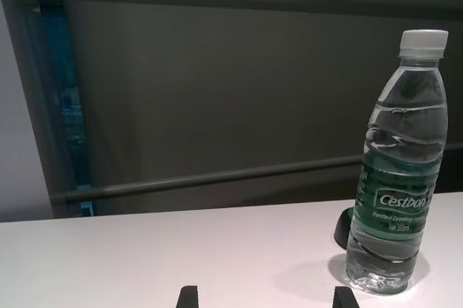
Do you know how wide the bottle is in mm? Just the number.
61
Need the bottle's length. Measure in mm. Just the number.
227
